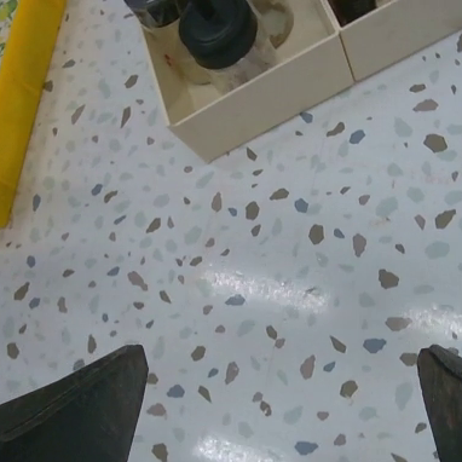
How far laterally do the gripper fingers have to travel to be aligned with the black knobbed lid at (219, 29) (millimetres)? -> Left 50 mm.
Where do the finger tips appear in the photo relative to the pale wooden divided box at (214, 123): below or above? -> Below.
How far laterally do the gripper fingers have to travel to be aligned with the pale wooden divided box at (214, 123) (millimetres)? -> Left 63 mm.
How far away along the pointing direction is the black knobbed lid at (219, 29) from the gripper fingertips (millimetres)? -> 320 mm.
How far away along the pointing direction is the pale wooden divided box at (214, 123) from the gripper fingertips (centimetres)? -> 32.2 cm.
